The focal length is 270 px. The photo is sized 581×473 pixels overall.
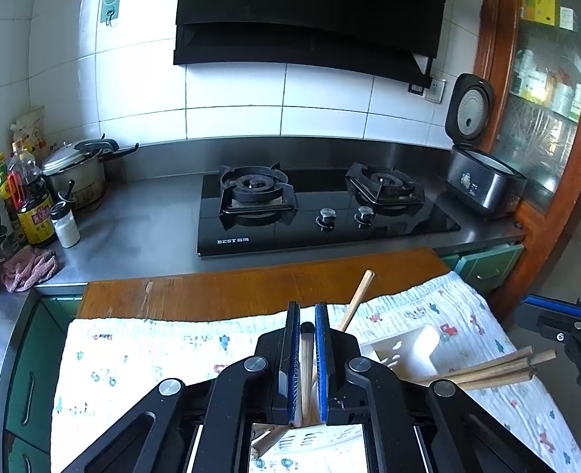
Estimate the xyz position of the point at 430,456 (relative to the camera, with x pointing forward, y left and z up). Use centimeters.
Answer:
(4.6, -3.5, -5.7)

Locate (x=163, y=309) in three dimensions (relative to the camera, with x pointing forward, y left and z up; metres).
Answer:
(0.422, 0.219, -0.122)

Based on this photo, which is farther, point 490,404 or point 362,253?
point 362,253

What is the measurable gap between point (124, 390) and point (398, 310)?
46.0 centimetres

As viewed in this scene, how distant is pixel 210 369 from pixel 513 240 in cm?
103.3

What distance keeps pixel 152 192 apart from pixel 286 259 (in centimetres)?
51.0

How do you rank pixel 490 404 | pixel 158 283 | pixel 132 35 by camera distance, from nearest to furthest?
pixel 490 404 < pixel 158 283 < pixel 132 35

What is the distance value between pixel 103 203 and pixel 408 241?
0.90 metres

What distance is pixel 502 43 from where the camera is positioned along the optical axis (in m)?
0.68

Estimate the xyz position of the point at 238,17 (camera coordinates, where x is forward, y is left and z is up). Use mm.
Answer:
(580, 158, 614)

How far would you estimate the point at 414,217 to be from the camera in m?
0.76

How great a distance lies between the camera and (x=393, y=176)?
0.87 m

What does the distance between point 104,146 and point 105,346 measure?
549 mm

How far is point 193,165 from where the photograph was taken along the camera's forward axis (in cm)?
88.2

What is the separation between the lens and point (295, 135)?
933mm

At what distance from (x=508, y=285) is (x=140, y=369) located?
1.25 m

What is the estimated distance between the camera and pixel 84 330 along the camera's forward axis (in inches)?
13.87

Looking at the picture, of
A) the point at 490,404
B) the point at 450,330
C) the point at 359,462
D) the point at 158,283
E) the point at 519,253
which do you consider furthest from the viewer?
the point at 519,253

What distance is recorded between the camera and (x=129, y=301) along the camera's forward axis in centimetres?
42.5

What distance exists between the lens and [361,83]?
86.1 centimetres

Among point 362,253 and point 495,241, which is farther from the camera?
point 495,241

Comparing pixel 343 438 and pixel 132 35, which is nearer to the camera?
pixel 343 438

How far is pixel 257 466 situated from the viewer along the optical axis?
233 mm
